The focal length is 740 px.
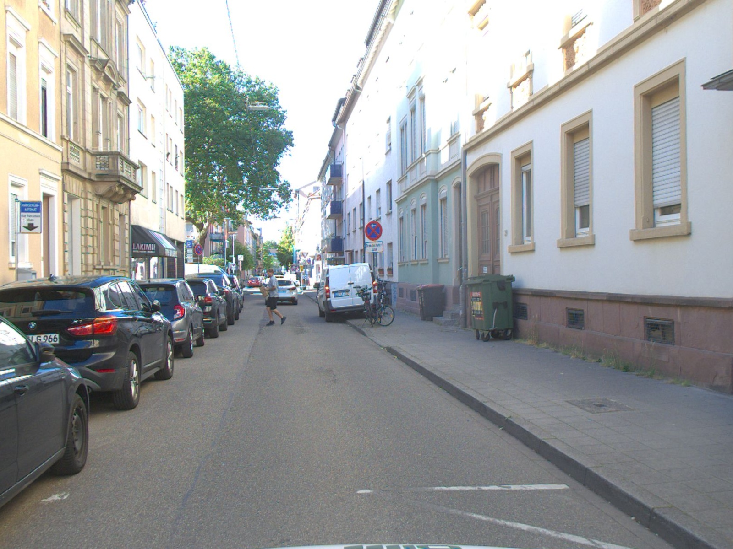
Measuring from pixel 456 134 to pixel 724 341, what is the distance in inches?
529

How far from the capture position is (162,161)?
4193cm

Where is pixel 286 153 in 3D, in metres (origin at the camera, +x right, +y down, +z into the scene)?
(-8.03, -11.68, 74.40)

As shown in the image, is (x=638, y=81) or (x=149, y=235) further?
(x=149, y=235)

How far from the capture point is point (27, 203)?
685 inches

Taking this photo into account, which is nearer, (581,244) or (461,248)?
(581,244)

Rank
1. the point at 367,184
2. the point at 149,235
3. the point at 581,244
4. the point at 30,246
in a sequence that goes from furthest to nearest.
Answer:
the point at 367,184, the point at 149,235, the point at 30,246, the point at 581,244

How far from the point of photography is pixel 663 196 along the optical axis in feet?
34.1

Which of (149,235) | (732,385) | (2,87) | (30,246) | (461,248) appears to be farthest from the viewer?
(149,235)

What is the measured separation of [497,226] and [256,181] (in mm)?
50685

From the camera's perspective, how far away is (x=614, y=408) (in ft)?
25.7

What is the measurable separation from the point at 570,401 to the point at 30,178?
16.0 meters

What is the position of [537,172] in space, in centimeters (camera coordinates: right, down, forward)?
(343, -194, 1483)

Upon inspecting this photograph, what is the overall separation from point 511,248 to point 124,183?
49.0ft

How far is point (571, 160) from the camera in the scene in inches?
526

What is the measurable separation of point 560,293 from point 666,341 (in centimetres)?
367

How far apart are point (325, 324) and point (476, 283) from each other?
9.32 meters

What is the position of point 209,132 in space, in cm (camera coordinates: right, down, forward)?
(-1593, -1374, 7482)

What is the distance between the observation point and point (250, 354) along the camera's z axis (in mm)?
14899

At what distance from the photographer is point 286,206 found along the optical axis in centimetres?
7567

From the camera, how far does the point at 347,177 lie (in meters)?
54.3

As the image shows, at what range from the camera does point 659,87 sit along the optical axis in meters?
10.2
